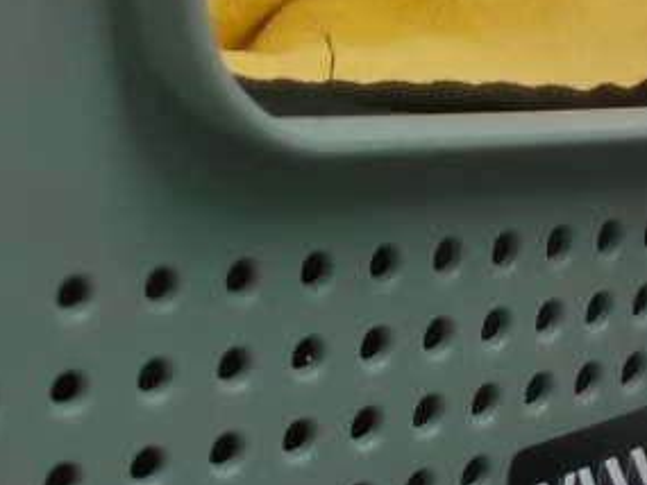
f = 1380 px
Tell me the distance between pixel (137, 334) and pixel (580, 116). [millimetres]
around 65 millimetres

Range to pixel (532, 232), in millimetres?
around 175 millimetres

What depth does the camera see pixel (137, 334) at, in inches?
around 6 inches

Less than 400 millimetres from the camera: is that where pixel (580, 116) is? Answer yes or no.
yes

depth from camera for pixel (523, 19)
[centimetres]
around 28 centimetres

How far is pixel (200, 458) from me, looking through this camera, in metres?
around 0.15 metres

